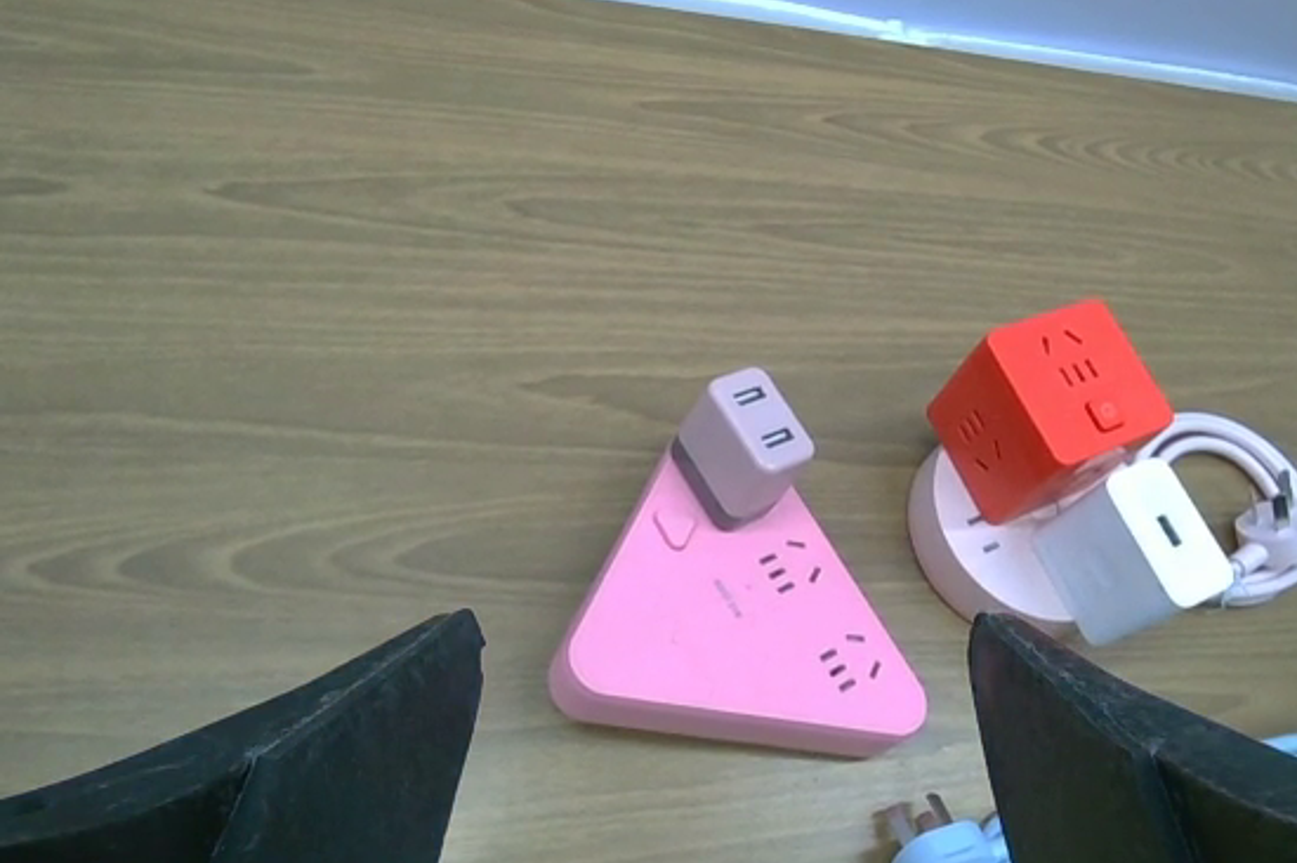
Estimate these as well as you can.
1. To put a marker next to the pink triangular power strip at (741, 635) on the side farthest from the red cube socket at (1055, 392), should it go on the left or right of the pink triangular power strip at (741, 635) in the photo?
left
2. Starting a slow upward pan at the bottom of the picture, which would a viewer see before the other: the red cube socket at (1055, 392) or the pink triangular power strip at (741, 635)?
the pink triangular power strip
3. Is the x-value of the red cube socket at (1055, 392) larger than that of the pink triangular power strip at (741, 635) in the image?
yes
